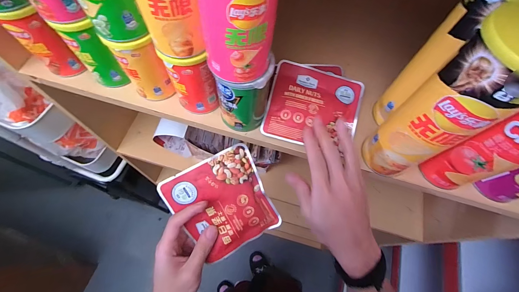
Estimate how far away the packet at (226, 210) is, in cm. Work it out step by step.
Edge pixels: (170, 212), (256, 169)
Actual span ≈ 12.3 cm
Span in pixels = sqrt((256 - 170)^2 + (212 - 169)^2) = 96 px
Focal length ≈ 250 px
Distance from the camera = focal length * actual span / span in pixels = 250 * 12.3 / 96 = 32.0 cm
